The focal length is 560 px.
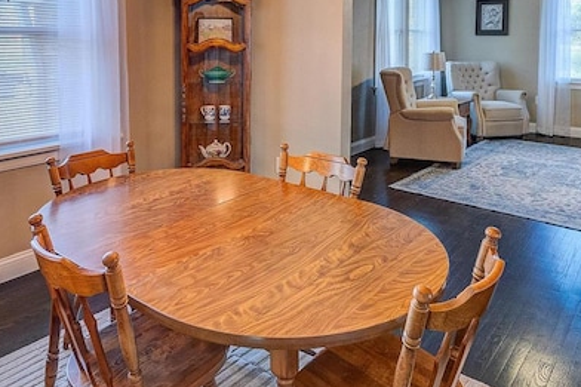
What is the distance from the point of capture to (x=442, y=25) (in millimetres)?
9226

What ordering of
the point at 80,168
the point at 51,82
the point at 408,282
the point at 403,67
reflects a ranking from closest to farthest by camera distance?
the point at 408,282, the point at 80,168, the point at 51,82, the point at 403,67

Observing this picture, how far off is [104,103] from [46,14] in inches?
25.0

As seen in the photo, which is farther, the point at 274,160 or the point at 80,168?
the point at 274,160

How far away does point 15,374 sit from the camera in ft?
8.05

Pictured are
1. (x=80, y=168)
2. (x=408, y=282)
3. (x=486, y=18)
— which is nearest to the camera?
(x=408, y=282)

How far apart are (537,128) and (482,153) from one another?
1.97 meters

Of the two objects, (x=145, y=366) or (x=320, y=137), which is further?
(x=320, y=137)

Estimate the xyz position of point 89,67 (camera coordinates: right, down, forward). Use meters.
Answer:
(-1.29, -0.81, 3.58)

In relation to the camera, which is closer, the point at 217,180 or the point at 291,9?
the point at 217,180

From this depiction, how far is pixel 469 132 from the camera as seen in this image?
804 centimetres

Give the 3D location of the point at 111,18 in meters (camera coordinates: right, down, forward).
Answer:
(-1.17, -1.15, 3.65)

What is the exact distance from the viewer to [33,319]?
2956 mm

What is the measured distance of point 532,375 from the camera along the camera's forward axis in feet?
8.22

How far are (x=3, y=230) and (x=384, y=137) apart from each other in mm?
5383

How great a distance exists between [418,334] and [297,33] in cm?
336

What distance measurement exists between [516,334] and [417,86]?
19.2 ft

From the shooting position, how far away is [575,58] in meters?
8.06

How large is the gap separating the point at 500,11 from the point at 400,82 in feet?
10.9

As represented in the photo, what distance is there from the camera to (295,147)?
4412 millimetres

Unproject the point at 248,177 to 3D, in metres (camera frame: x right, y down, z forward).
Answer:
(-0.21, -0.08, 2.74)

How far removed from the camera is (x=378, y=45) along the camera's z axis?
7474mm

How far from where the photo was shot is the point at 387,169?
639 centimetres
